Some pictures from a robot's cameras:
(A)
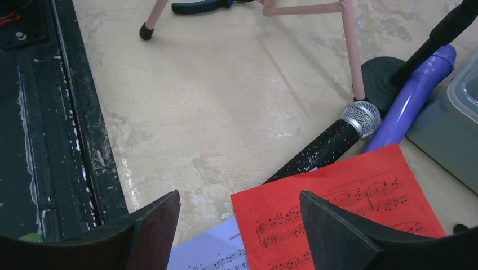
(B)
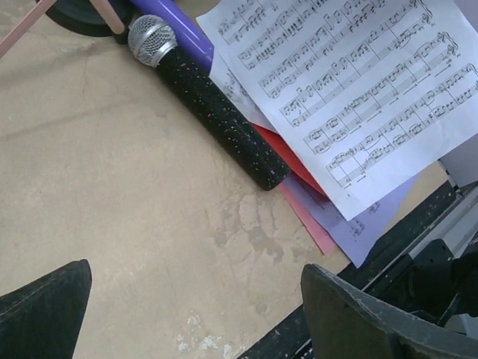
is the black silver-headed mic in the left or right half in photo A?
right
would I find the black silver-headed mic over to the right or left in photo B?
left
